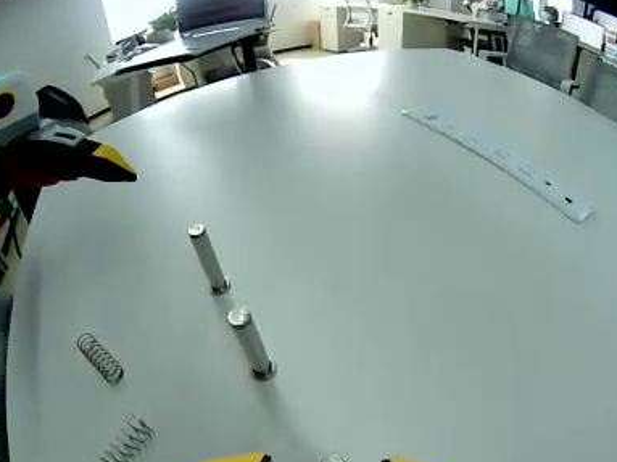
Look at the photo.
Input: Depth of pixel x=488, y=387 from the viewer? Answer in centimetres.
Output: About 17.2 centimetres from the camera.
Input: Depth of pixel x=382, y=216 from the viewer? Answer in centimetres.
Output: About 30.1 centimetres from the camera.
Input: Depth of pixel x=493, y=145 from the viewer? Answer in centimetres.
Output: About 40.8 centimetres from the camera.
